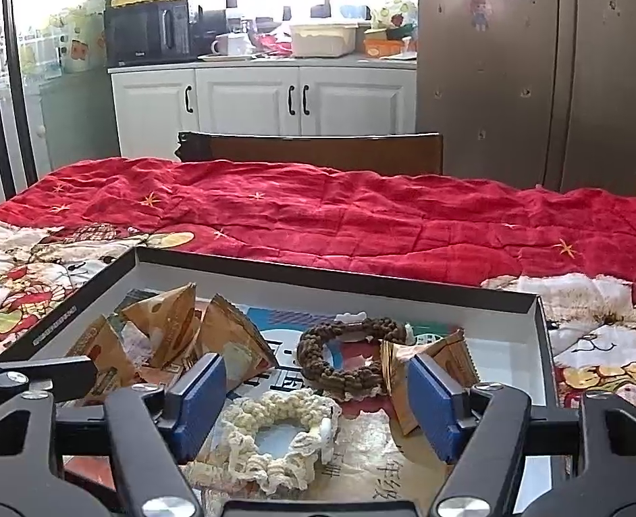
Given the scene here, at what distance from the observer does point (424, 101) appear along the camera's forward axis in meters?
1.356

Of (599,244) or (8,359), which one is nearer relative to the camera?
(8,359)

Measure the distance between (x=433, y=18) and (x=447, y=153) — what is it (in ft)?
1.275

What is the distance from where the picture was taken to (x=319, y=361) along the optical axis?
29.8 centimetres

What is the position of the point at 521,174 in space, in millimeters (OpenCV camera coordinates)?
(585, -237, 1351)

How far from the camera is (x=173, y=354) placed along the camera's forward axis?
0.318 m

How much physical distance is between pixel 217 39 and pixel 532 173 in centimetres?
137.3

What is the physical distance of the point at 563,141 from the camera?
127.4 centimetres

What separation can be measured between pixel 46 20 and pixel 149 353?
2066 millimetres

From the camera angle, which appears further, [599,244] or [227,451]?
[599,244]

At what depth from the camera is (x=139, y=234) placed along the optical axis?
1.678 feet

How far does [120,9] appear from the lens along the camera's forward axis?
6.200 feet

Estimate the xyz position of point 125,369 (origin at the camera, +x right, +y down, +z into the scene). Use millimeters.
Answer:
(-114, 67, 280)

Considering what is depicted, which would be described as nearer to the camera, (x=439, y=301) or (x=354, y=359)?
(x=354, y=359)

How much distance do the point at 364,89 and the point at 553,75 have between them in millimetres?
724

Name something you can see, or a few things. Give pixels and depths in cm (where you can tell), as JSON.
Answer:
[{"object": "tan packet", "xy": [398, 379]}, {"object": "cream scrunchie", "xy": [273, 440], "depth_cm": 26.1}, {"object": "quilt", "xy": [389, 215], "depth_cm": 53.2}]

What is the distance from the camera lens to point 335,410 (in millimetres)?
266

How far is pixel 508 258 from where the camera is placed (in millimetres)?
446
